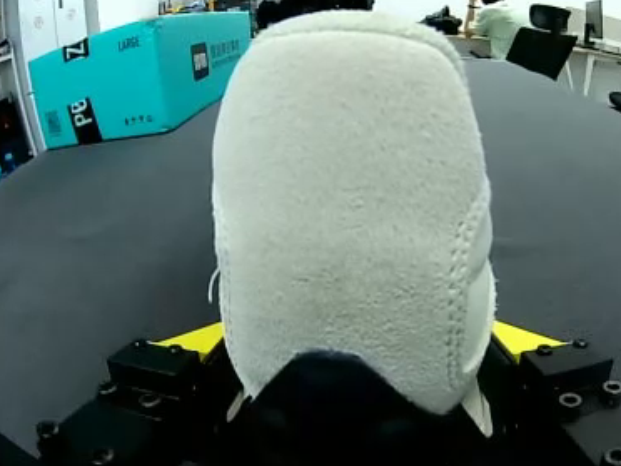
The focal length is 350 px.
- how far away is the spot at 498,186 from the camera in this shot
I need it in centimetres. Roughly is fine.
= 24
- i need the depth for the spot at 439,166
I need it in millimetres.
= 58
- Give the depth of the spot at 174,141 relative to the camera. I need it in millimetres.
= 403
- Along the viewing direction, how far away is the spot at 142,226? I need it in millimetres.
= 240
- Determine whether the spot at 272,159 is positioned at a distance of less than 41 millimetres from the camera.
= No.
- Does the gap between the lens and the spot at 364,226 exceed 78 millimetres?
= No.
